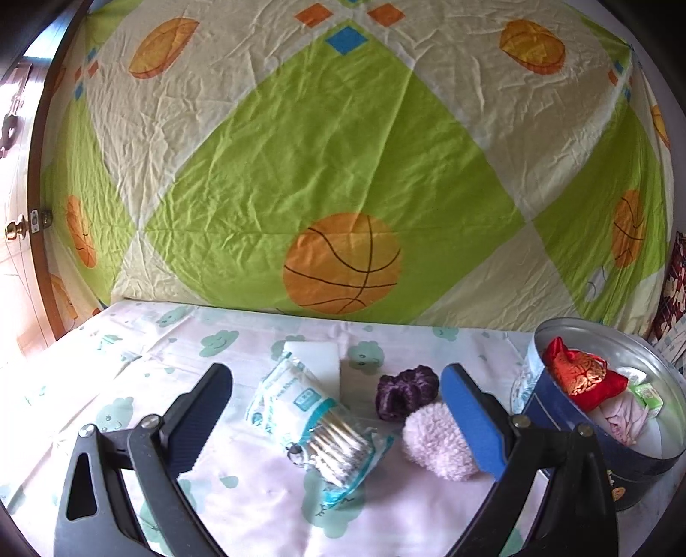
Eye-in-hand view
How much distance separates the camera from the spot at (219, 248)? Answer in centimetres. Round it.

I'd say 32 centimetres.

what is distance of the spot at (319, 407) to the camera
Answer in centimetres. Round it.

17 centimetres or so.

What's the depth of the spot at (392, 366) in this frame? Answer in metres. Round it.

Somewhere near 0.29 metres.

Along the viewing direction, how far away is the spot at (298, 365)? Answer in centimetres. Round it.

Close to 21 centimetres.

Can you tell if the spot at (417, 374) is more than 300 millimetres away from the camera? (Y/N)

N

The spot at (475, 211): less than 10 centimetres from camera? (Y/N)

N

